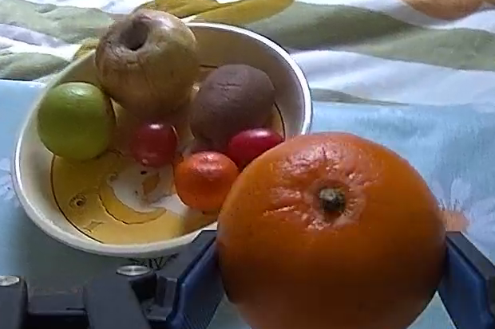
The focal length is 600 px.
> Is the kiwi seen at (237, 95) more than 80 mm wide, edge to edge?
No
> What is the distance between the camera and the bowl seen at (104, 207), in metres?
Maybe 0.352 m.
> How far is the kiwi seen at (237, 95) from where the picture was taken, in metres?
It's about 0.370 m away.
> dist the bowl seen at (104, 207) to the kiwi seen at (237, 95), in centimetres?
About 11.1 cm.
